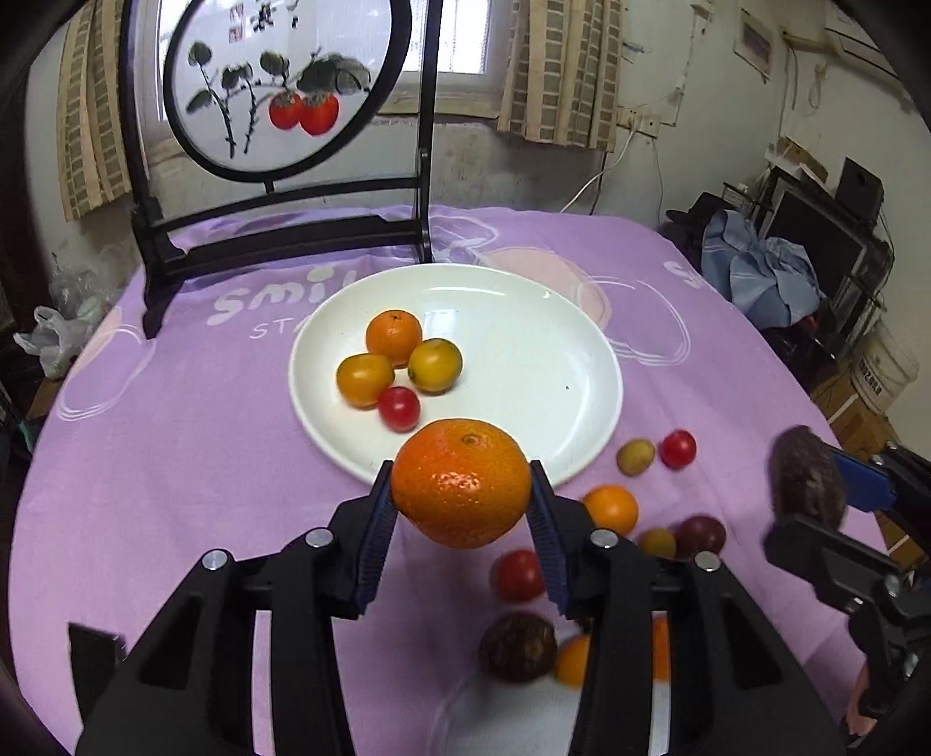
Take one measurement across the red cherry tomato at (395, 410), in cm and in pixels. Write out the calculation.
Real size ~ 2.7 cm
Edge pixels: (381, 417), (418, 399)
Size in pixels = sqrt((418 - 381)**2 + (417 - 399)**2) = 41 px
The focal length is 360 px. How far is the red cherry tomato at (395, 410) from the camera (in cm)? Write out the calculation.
Depth = focal length * real size / size in pixels = 360 * 2.7 / 41 = 23.7 cm
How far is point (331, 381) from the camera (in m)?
0.263
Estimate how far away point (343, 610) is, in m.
0.064
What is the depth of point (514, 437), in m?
0.251
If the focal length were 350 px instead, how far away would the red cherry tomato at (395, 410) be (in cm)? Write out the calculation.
Depth = focal length * real size / size in pixels = 350 * 2.7 / 41 = 23.0 cm
